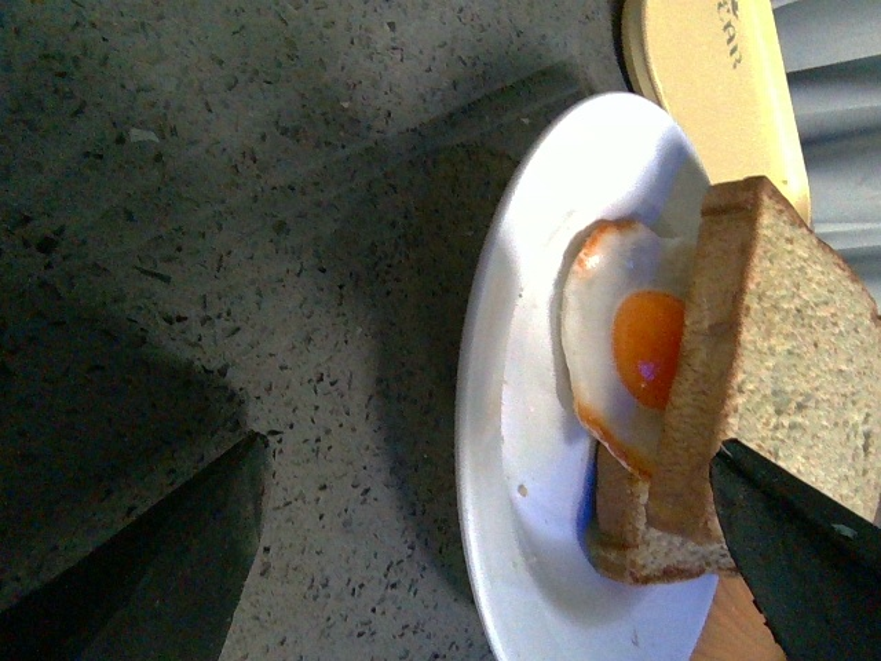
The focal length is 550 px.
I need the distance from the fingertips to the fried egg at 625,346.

Around 0.10 meters

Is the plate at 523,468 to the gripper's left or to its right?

Right

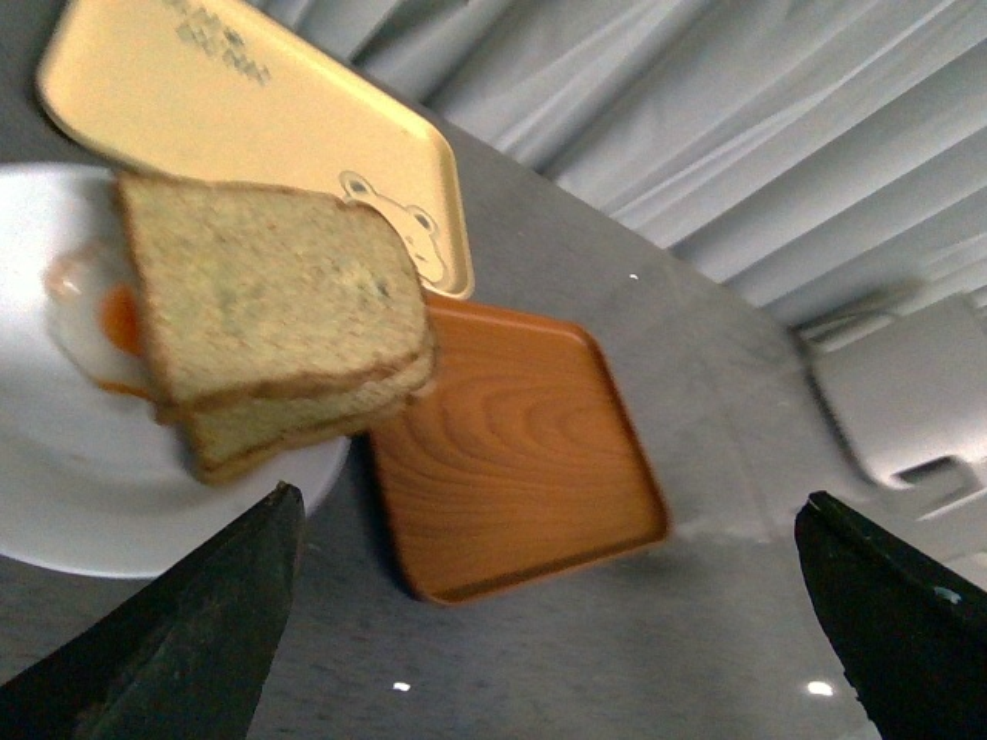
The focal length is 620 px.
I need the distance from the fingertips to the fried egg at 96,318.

Around 0.25 meters

